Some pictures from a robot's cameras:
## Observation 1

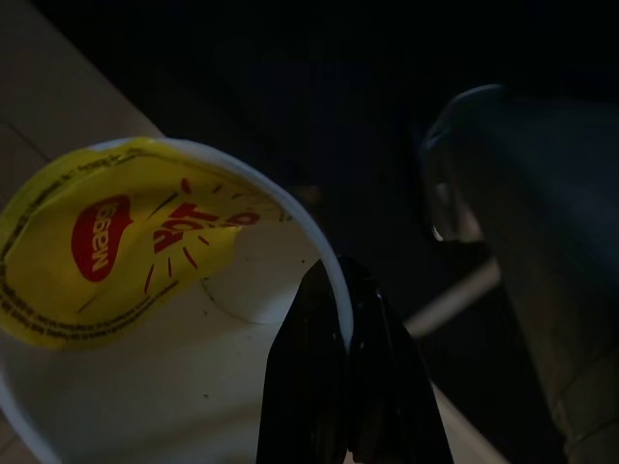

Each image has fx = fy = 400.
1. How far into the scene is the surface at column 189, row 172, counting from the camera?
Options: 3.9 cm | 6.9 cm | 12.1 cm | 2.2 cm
6.9 cm
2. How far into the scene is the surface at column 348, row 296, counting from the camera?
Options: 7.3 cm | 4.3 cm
7.3 cm
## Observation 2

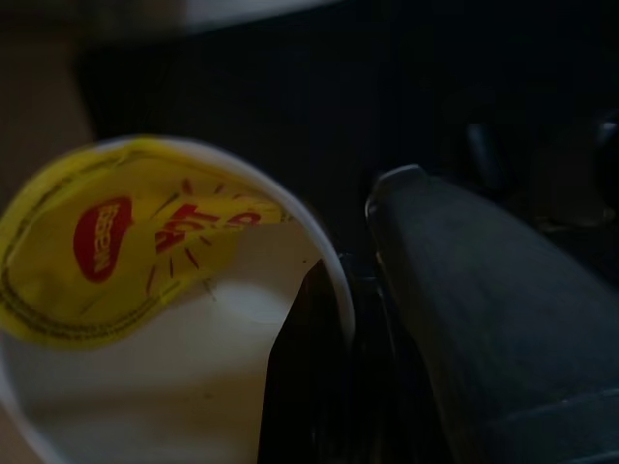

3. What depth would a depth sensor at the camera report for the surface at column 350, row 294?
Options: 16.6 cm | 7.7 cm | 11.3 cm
7.7 cm
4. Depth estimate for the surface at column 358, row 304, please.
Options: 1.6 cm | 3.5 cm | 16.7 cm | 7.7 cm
7.7 cm
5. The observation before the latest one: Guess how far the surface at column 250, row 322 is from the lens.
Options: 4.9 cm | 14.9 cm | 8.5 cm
14.9 cm
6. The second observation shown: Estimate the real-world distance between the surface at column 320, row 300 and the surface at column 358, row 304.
0.8 cm.
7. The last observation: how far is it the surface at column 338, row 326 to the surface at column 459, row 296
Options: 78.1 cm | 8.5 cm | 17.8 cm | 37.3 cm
8.5 cm
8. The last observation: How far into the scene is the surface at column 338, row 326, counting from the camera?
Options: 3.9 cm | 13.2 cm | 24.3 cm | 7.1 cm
7.1 cm
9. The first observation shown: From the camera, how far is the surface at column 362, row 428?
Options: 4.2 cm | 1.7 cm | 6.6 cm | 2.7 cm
6.6 cm
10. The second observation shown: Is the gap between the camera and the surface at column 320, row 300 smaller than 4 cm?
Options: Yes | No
No
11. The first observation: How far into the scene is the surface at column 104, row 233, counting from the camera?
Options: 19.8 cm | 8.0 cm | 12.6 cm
8.0 cm
